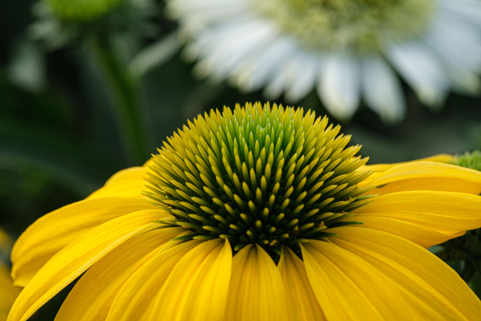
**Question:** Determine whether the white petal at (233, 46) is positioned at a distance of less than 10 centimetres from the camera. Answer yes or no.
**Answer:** no

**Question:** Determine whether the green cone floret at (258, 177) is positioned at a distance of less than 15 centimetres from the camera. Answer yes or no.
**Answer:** yes

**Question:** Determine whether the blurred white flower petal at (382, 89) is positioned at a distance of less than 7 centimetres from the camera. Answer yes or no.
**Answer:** no

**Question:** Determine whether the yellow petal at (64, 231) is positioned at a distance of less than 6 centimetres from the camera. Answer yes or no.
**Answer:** no

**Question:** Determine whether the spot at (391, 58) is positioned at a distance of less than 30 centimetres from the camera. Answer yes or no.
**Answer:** yes

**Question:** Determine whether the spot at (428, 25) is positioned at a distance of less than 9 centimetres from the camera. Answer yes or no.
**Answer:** no

